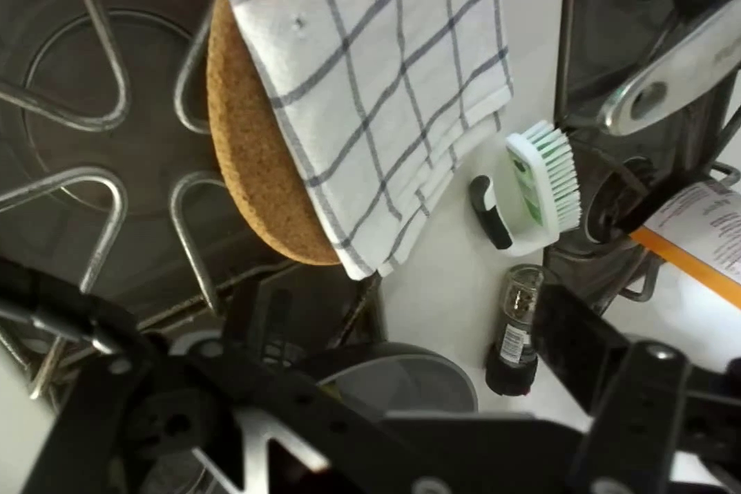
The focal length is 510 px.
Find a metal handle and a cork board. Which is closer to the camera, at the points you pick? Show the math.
Metal handle: pixel (679, 83), depth ≈ 36.1 cm
Cork board: pixel (265, 186), depth ≈ 21.7 cm
Compare the depths: 21.7 < 36.1
Closer: cork board
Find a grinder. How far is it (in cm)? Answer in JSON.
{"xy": [510, 345], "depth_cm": 45.2}
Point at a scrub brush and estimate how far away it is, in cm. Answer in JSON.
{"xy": [538, 186], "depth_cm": 34.0}
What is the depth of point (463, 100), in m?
0.281
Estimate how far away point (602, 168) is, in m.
0.393
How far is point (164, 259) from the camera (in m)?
0.291
